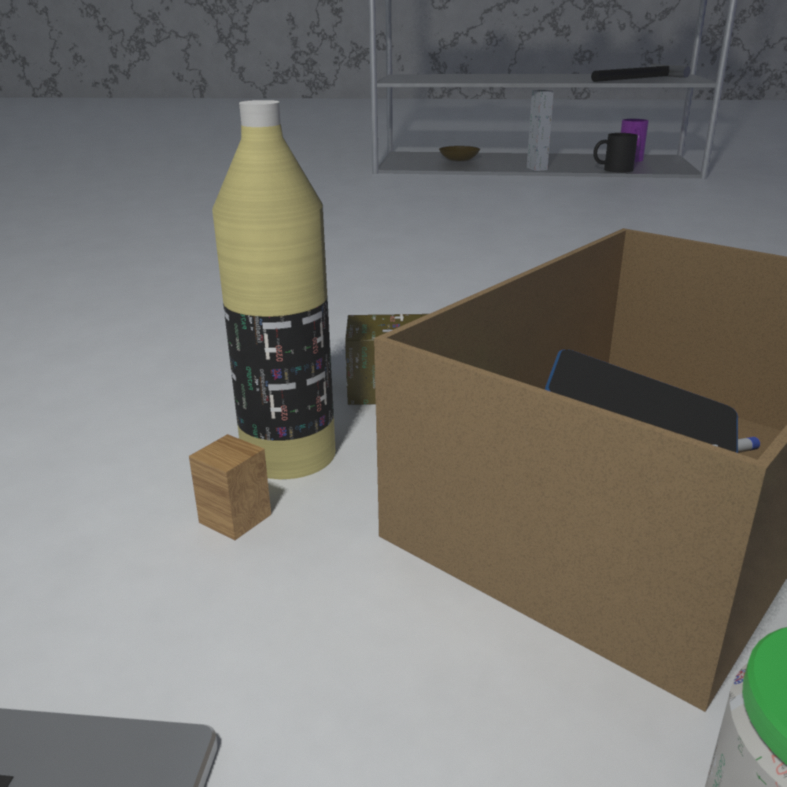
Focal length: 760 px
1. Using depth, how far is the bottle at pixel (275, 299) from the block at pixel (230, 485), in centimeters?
Approx. 15.0 cm
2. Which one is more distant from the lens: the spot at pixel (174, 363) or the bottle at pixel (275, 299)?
The spot at pixel (174, 363)
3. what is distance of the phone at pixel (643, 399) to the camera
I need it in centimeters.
Approx. 60.0 cm
